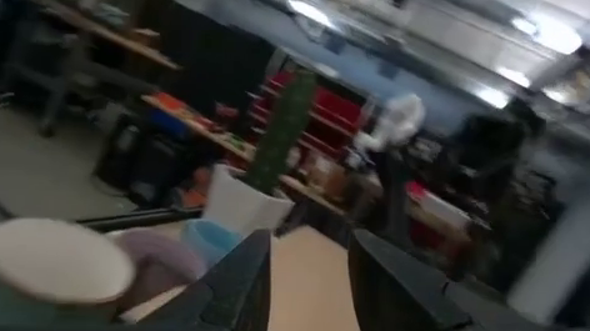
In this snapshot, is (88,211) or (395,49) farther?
(395,49)

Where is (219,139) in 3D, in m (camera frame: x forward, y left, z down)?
(3.156, 0.595, -0.203)

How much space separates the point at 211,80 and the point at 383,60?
1.995 metres

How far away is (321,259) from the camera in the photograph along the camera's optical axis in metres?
0.446

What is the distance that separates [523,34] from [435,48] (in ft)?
2.910

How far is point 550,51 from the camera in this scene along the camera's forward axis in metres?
4.091

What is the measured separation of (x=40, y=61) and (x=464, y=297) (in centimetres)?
435.0

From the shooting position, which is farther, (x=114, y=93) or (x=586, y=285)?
(x=586, y=285)

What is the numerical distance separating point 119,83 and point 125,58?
305 millimetres

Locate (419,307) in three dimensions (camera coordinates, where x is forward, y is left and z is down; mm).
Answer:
(66, -20, 23)

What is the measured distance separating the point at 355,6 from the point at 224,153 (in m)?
2.653

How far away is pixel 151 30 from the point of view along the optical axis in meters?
4.421

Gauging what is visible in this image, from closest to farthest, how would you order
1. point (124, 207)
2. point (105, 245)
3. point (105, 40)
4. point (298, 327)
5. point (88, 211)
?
point (298, 327), point (105, 245), point (88, 211), point (124, 207), point (105, 40)

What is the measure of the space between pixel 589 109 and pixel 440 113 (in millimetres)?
1367

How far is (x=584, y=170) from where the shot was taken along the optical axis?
4883 mm

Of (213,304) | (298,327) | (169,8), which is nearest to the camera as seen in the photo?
(213,304)

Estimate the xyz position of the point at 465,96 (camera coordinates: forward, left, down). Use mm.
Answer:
(4537, -1867, -751)

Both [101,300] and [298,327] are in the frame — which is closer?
[101,300]

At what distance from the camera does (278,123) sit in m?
0.683

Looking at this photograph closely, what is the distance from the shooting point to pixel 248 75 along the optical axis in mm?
4417

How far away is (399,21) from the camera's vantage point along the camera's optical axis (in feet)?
15.154

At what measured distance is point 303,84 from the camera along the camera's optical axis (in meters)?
0.686

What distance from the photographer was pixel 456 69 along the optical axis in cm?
456.8
